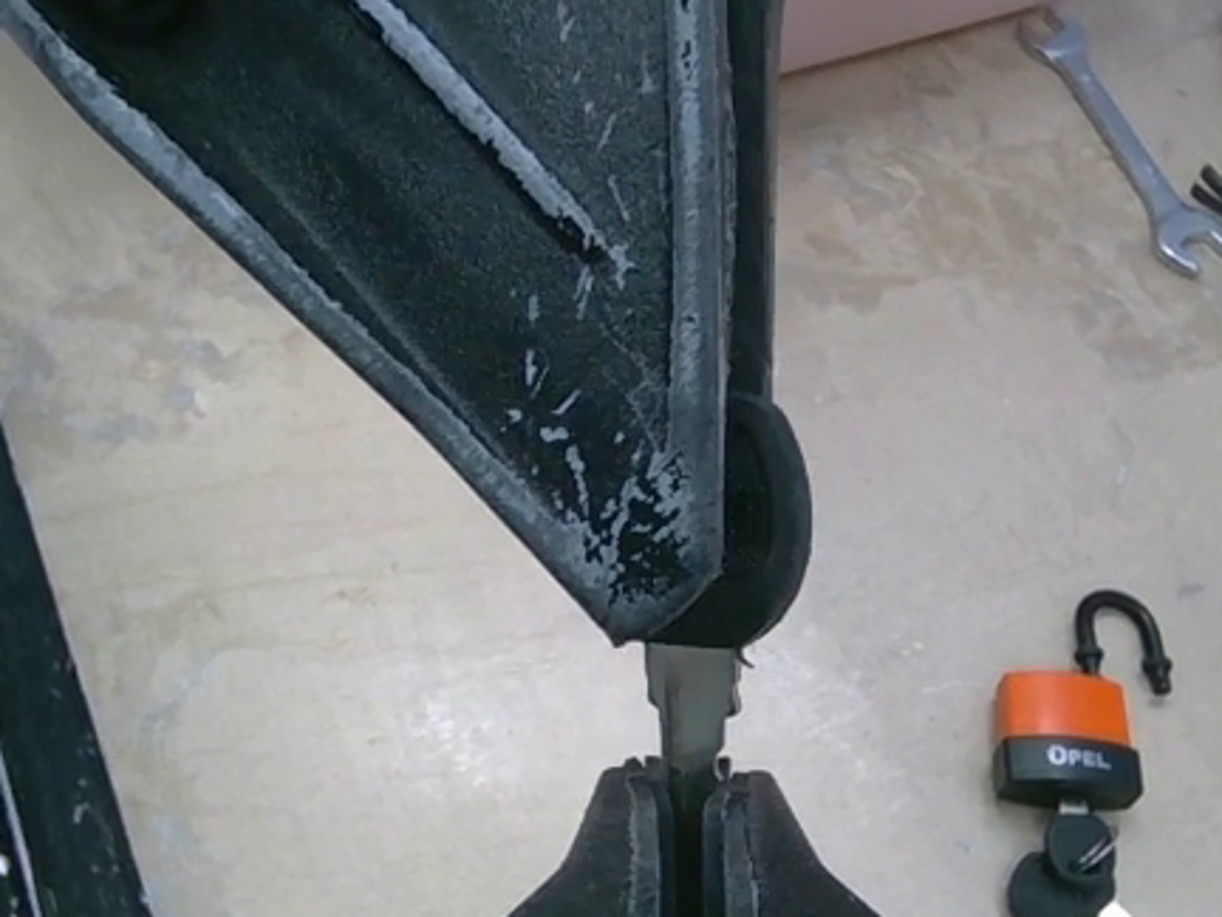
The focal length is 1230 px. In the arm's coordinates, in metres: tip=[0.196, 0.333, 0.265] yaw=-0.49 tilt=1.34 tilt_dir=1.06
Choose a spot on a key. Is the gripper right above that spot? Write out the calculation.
Key: pixel (697, 689)
Where the gripper would land: (699, 751)
Gap right in the image ≈ -0.001 m
Gap up in the image ≈ 0.000 m
Image right, in the arm's axes = (cos(yaw), sin(yaw)) = (cos(-0.49), sin(-0.49)) = (0.882, -0.471)
Image up, in the arm's axes = (-sin(yaw), cos(yaw)) = (0.471, 0.882)
Move = gap right × image right + gap up × image up = -0.001 × (0.882, -0.471) + 0.000 × (0.471, 0.882) = (-0.001, 0.000) m
Target = tip + move = (0.196, 0.333) + (-0.001, 0.000) = (0.195, 0.333) m
Distance to move = √((-0.001)² + 0.000²) = 0.001 m
Lined up (within 0.02 m)? 0.001 < 0.02, so yes
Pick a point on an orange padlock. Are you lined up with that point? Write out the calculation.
Orange padlock: pixel (1065, 731)
Where the gripper would land: (699, 751)
Gap right in the image ≈ 0.135 m
Gap up in the image ≈ 0.095 m
Image right, in the arm's axes = (cos(yaw), sin(yaw)) = (cos(-0.49), sin(-0.49)) = (0.882, -0.471)
Image up, in the arm's axes = (-sin(yaw), cos(yaw)) = (0.471, 0.882)
Move = gap right × image right + gap up × image up = 0.135 × (0.882, -0.471) + 0.095 × (0.471, 0.882) = (0.164, 0.020) m
Target = tip + move = (0.196, 0.333) + (0.164, 0.020) = (0.360, 0.353) m
Distance to move = √(0.164² + 0.020²) = 0.165 m
Lined up (within 0.02 m)? 0.165 ≥ 0.02, so no
